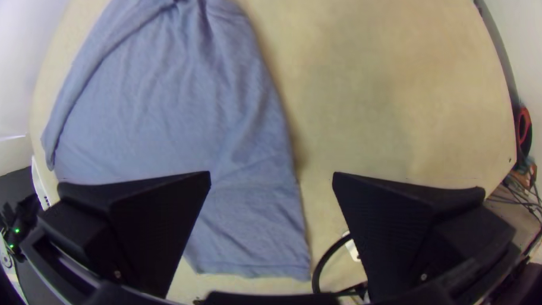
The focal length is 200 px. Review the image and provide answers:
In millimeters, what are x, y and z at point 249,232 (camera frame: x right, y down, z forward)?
(-25, 96, 228)

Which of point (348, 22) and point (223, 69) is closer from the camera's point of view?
point (348, 22)

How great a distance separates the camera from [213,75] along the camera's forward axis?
187mm

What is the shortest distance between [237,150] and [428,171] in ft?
0.686

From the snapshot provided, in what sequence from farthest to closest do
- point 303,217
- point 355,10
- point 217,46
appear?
point 303,217, point 217,46, point 355,10

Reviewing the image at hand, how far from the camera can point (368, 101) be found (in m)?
0.170

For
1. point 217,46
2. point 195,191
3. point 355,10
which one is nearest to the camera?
point 195,191

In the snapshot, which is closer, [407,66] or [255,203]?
[407,66]

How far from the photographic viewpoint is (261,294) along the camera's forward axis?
0.260m

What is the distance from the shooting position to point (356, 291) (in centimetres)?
23.2

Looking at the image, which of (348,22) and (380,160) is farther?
(380,160)

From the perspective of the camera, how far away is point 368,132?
0.177m

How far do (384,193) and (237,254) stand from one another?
0.227 metres

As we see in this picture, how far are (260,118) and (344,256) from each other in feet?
0.637

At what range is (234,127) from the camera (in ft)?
0.649

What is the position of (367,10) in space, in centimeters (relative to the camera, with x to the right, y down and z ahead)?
(9.4, -13.2, 14.4)

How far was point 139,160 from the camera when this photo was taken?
23.3 cm

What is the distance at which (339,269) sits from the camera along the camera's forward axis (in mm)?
226

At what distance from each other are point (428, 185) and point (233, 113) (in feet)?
0.752

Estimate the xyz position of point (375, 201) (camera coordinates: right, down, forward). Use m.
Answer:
(0.039, 0.020, 0.070)

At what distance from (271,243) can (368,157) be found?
0.476ft

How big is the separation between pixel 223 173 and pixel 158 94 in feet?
0.388

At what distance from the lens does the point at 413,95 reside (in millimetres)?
159
